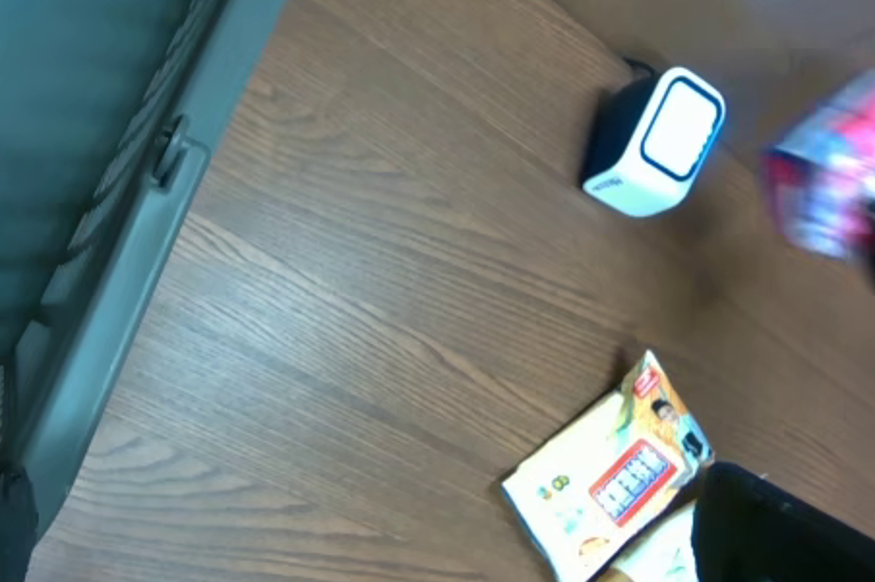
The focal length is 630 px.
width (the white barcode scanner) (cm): 10.9
